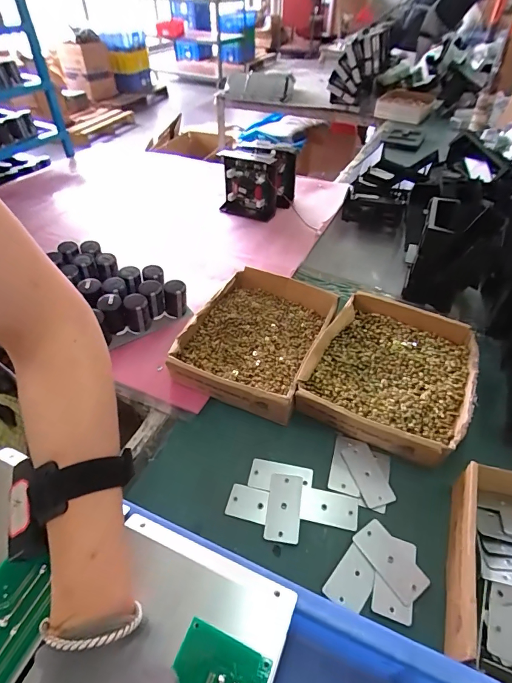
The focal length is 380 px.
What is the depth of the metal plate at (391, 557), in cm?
35.9
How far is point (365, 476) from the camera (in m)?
0.42
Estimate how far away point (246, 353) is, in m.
0.51
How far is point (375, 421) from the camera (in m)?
0.47
